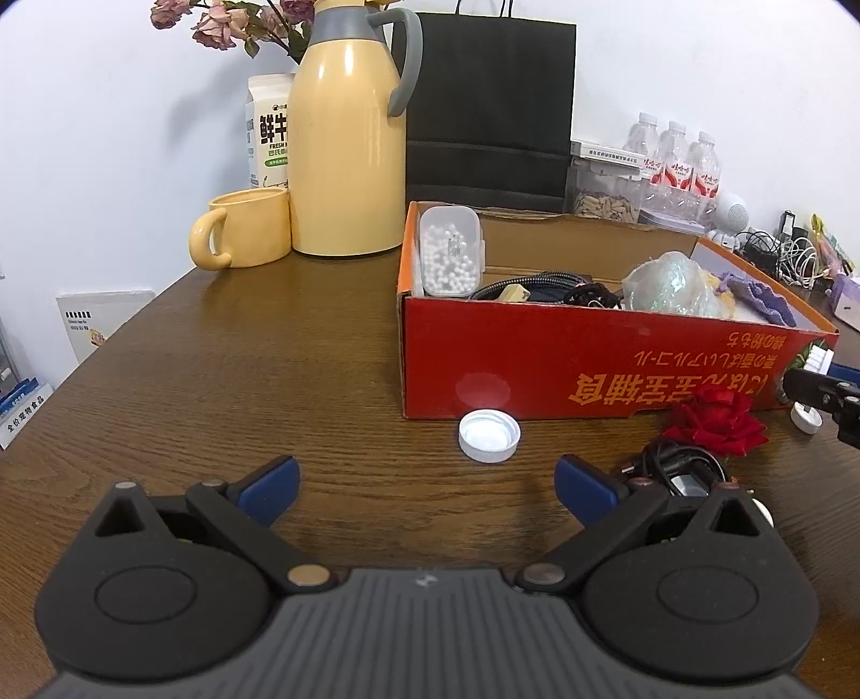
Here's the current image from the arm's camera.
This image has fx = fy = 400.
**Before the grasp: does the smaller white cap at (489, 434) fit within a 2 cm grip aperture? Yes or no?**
No

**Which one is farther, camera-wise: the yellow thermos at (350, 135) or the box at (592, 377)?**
Measured from the camera, the farther of the yellow thermos at (350, 135) and the box at (592, 377) is the yellow thermos.

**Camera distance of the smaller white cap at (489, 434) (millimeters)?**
The smaller white cap at (489, 434) lies at roughly 191 mm from the camera.

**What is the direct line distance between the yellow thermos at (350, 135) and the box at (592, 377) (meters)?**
As the crow flies, the yellow thermos at (350, 135) to the box at (592, 377) is 0.337 m.

